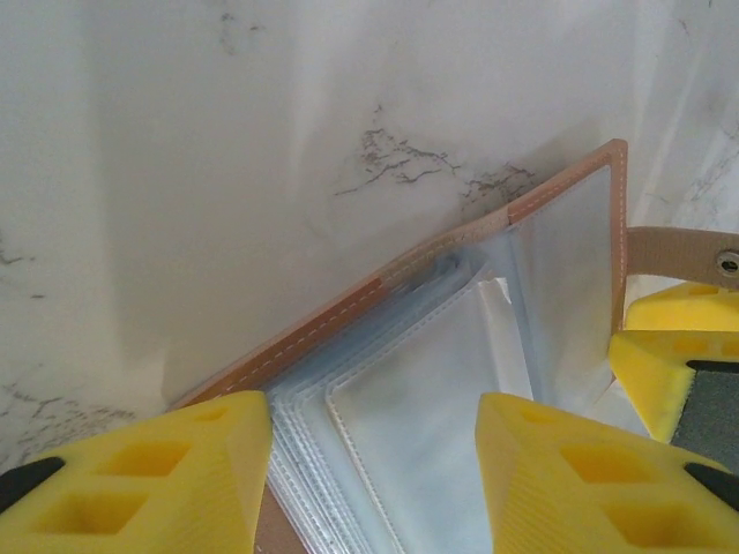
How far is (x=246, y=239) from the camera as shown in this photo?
0.300ft

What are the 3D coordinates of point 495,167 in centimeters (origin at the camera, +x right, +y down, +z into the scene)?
(3.7, -3.1, 13.1)

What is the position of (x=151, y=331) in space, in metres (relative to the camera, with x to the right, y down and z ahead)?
(-0.040, 0.011, 0.084)

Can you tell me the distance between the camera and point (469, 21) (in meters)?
0.114

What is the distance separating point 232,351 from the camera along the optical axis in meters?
0.095

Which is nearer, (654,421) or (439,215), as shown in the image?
(439,215)

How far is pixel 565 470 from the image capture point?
63 mm

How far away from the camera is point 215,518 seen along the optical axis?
66 mm

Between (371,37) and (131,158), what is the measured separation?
2.23 inches

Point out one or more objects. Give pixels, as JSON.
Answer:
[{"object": "clear sleeves", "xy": [427, 394]}]

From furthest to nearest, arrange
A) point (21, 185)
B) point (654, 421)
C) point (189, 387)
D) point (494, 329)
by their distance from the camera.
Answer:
point (654, 421) > point (494, 329) > point (189, 387) > point (21, 185)

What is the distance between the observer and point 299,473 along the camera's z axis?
0.314 feet

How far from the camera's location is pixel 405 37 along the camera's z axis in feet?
0.340

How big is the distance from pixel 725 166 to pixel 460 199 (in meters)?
0.207

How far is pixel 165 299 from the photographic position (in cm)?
8.4

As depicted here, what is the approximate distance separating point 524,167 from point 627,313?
9.8cm

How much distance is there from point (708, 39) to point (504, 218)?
15.8 cm

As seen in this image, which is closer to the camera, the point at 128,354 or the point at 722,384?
the point at 128,354
